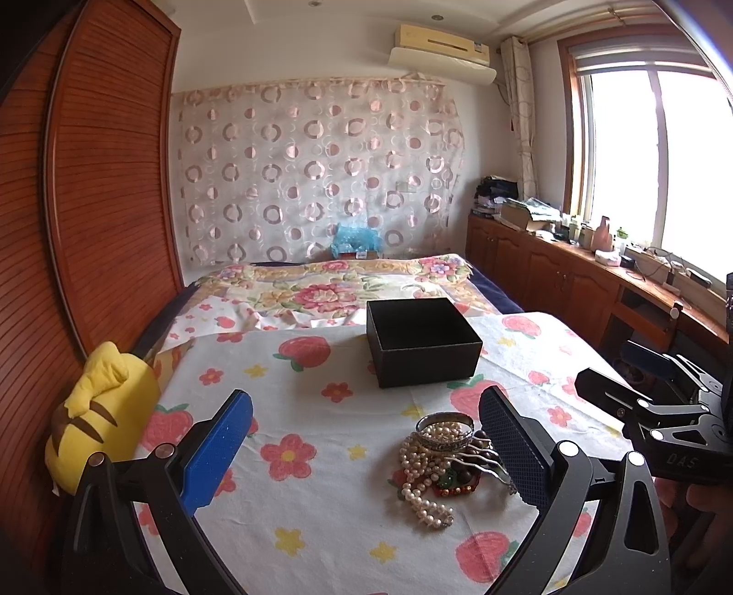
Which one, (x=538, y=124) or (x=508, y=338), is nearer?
(x=508, y=338)

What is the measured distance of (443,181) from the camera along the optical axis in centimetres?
204.3

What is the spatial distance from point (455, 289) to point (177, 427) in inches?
48.96

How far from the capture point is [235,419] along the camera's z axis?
0.10 m

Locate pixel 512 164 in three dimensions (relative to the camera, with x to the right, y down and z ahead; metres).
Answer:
(1.260, -1.270, 1.951)

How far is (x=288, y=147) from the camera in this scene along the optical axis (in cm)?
175.8

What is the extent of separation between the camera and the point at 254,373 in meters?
0.35

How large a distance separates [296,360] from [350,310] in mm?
724

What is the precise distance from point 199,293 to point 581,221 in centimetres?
231.1

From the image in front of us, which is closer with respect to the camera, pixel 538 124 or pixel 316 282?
pixel 316 282

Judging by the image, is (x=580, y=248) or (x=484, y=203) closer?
(x=580, y=248)

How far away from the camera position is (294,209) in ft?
6.51

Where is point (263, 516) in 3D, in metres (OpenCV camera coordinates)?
(-0.087, 0.173, 0.181)

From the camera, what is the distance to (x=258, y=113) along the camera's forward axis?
1.59m

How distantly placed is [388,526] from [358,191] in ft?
7.06

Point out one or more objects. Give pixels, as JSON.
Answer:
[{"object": "yellow plush toy", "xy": [98, 425]}, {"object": "silver bangle", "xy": [444, 430]}, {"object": "pearl necklace", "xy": [423, 476]}, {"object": "brown wooden wardrobe", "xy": [91, 192]}]

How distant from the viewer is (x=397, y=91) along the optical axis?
1.67m

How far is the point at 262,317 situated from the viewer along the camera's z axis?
3.353 ft
